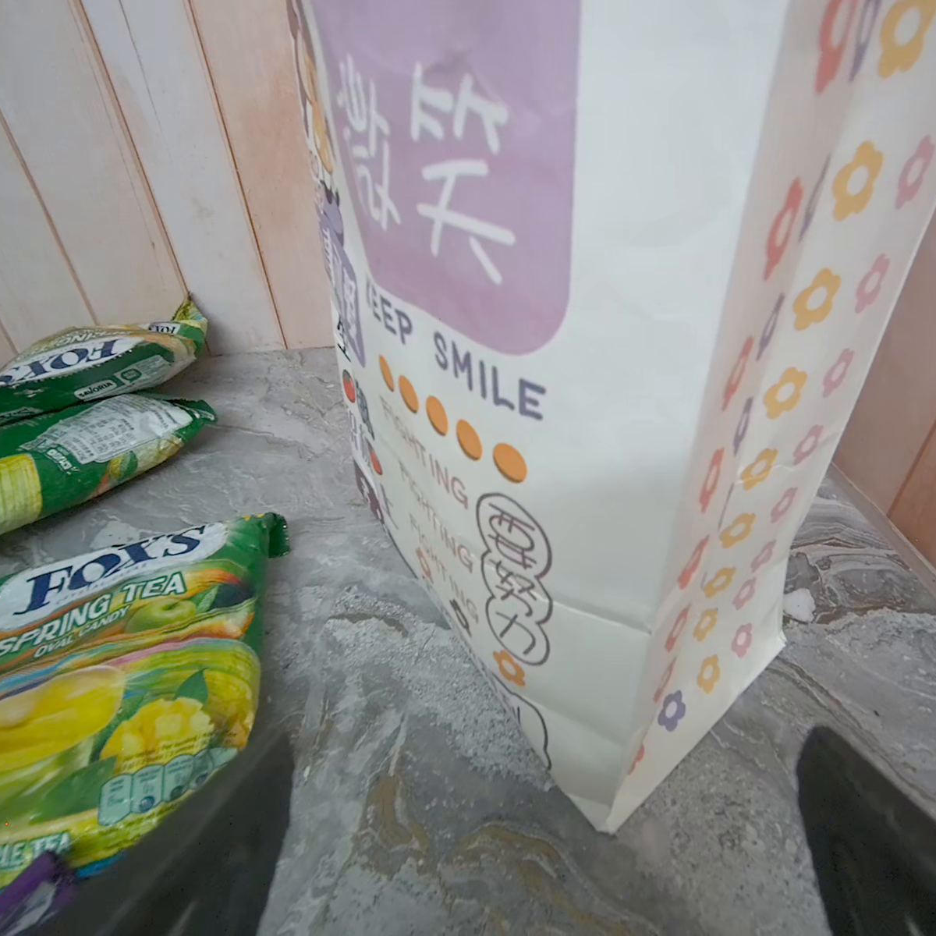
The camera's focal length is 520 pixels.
Question: Scanning the photo from top to bottom, do you reach the Spring Tea packet at (x=93, y=362) before the green packet at (x=83, y=700)?
Answer: yes

Question: If the right side of the image is trimmed away right up to the gripper, is the Spring Tea packet at (x=93, y=362) removed?
Answer: no

